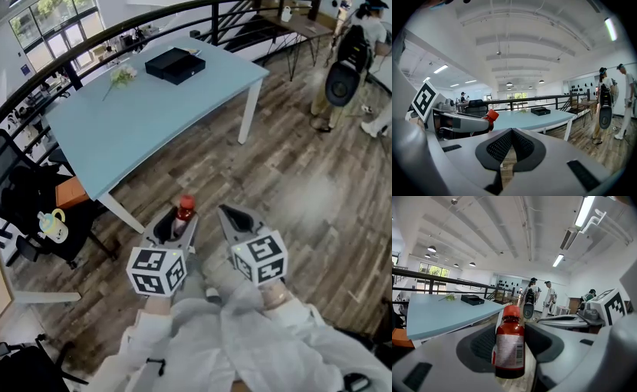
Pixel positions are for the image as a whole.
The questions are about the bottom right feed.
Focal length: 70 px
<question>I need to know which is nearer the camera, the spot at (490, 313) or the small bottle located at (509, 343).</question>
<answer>The small bottle located at (509, 343)</answer>
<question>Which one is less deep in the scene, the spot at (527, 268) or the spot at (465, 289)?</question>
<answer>The spot at (527, 268)</answer>
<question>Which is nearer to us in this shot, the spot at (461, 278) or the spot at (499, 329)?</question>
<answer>The spot at (499, 329)</answer>
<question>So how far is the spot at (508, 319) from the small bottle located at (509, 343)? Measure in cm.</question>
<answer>3 cm</answer>
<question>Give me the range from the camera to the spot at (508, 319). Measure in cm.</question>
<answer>10 cm</answer>
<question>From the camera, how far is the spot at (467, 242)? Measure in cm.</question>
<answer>314 cm</answer>
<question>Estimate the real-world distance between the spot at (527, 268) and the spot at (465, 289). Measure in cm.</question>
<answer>580 cm</answer>
